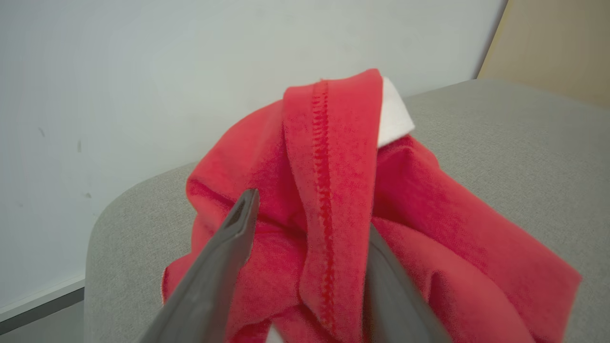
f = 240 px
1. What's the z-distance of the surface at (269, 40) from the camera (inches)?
15.2 in
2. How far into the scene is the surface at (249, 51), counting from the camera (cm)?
38.4 cm
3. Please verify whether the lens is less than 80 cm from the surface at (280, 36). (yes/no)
Yes
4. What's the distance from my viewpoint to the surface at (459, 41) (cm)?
57.9 cm
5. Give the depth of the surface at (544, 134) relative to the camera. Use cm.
30.8 cm
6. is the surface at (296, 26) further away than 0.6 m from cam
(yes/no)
No
